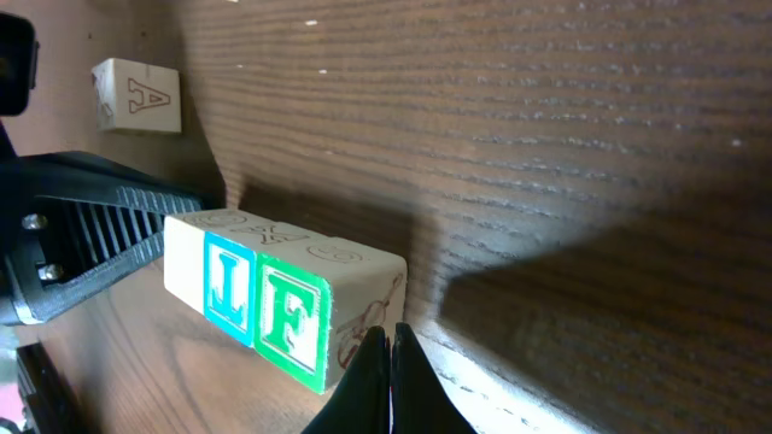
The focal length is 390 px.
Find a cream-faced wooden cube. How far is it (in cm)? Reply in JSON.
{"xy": [135, 86], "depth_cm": 17.4}
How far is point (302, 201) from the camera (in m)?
0.139
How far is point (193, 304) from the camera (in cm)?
13.0
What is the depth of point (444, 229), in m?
0.103
